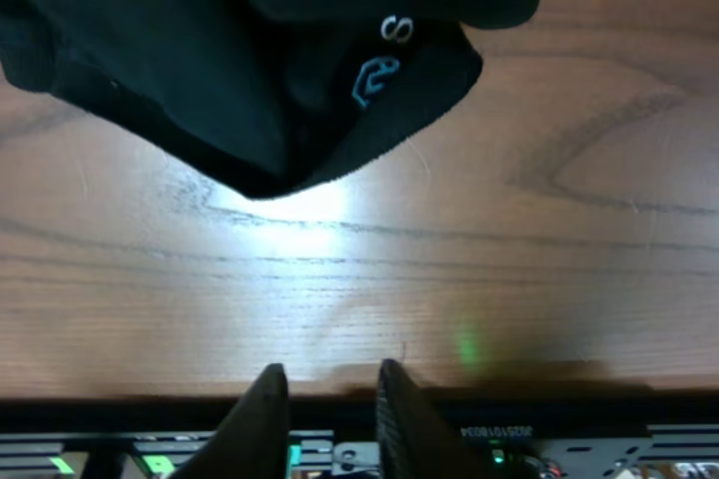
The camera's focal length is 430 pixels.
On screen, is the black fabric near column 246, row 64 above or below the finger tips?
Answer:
above
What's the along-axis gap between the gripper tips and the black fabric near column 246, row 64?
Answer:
5.3 centimeters
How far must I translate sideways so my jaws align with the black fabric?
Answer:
left: 2.3 centimeters
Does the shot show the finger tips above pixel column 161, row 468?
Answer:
yes
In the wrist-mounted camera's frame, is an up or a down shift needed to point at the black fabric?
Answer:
up
